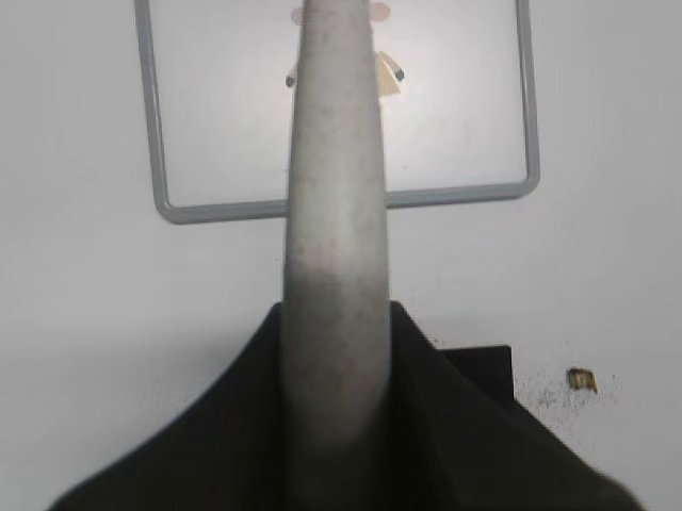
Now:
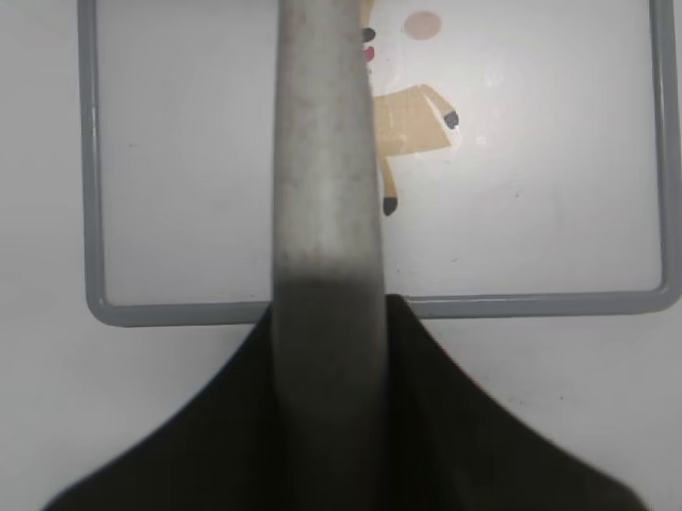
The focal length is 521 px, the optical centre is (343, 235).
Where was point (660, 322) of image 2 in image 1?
[525, 199]
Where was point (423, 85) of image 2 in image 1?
[381, 52]
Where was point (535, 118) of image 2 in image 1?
[450, 75]
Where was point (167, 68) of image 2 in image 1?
[207, 40]
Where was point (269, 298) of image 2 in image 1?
[284, 196]
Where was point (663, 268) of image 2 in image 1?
[526, 165]
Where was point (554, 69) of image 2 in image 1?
[460, 44]
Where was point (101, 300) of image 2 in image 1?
[166, 203]
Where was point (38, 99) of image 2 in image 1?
[107, 61]
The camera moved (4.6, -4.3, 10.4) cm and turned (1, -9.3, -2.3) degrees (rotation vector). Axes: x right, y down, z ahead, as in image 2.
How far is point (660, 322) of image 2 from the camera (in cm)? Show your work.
Same point in image 1: (525, 199)
Lens distortion: small
Corrected for the turn = (525, 199) rotated by (-1, 9.3, 2.3) degrees = (628, 215)
Disparity in y = 215 - 322 = -107 px
Pixels from centre = 215 - 235 = -20 px
Depth = (focal length × move down - pixels from centre × move ahead) / disparity = (521 × (-4.3) - (-20) × 10.4) / (-107) = (-2240.3 - (-208)) / (-107) = -2032.3 / (-107) = 19.0 cm
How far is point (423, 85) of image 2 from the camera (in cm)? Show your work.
Same point in image 1: (381, 52)
Lens distortion: small
Corrected for the turn = (381, 52) rotated by (-1, 9.3, 2.3) degrees = (475, 61)
Disparity in x = 475 - 423 = 52 px
Pixels from centre = 475 - 343 = 132 px
Depth = (focal length × move right - pixels from centre × move ahead) / disparity = (521 × 4.6 - 132 × 10.4) / 52 = (2396.6 - 1372.8) / 52 = 1023.8 / 52 = 19.7 cm
